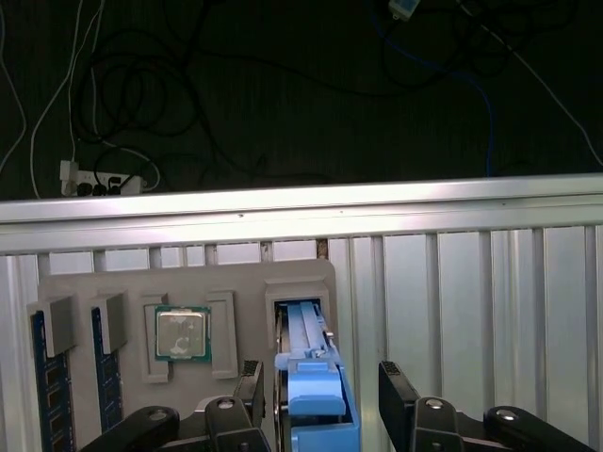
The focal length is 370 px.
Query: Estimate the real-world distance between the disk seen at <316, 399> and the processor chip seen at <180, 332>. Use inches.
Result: 6.5in
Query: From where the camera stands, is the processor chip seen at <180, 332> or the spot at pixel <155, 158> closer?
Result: the processor chip seen at <180, 332>
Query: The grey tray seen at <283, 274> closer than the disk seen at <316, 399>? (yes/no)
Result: no
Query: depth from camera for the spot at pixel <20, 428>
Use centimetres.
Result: 26.7cm
